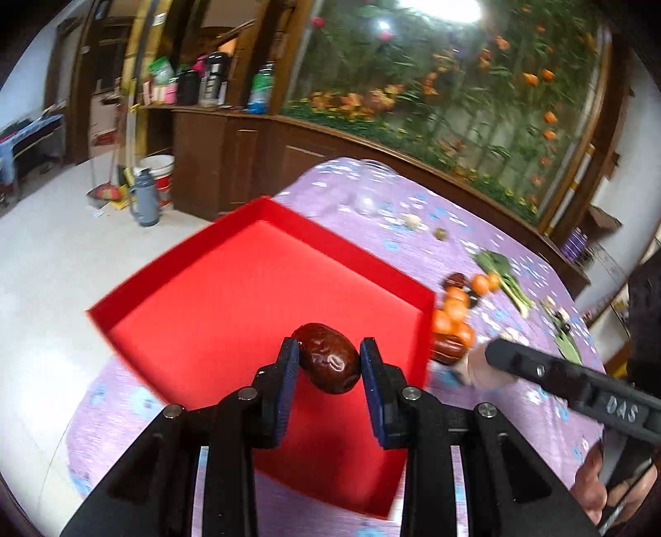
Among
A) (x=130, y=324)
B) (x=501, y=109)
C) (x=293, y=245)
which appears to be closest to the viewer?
(x=130, y=324)

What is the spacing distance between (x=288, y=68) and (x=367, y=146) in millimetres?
626

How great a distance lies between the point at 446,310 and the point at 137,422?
0.315 metres

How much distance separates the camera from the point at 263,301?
0.220 metres

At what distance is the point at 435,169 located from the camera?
3.911 feet

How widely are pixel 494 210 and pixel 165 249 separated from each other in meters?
1.876

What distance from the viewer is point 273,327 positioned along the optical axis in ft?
0.671

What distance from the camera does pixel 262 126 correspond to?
119.5cm

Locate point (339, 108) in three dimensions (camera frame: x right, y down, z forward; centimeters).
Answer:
(5.4, -90.0, 112.8)

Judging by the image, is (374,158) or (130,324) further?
(374,158)

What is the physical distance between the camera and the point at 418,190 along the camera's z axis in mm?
646

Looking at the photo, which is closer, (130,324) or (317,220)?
(130,324)

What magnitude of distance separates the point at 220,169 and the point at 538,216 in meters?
1.949

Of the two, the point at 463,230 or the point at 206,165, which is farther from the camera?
the point at 206,165

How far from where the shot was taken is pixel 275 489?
116 millimetres

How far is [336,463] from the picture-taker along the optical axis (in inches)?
5.52

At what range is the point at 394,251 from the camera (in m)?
0.371

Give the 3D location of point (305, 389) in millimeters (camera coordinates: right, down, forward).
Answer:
(-18, 82, 175)

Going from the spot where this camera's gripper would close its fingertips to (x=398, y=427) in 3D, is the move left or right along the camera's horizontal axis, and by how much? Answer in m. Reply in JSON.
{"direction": "right", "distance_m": 0.022}

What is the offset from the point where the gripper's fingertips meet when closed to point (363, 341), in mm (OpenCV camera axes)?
(16, -5, -13)

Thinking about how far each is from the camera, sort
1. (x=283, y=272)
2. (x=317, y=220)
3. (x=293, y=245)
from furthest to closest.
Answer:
(x=317, y=220) > (x=293, y=245) > (x=283, y=272)

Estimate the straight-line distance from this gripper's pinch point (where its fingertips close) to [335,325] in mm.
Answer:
99

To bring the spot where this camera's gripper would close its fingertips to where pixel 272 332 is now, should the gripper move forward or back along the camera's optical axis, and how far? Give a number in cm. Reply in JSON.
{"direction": "forward", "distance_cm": 7.1}

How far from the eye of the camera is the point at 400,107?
1.068 metres

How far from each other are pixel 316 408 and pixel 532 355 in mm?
148

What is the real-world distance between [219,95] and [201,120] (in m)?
0.290

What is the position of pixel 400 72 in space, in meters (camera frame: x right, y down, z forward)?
(0.364, -1.052, 0.942)
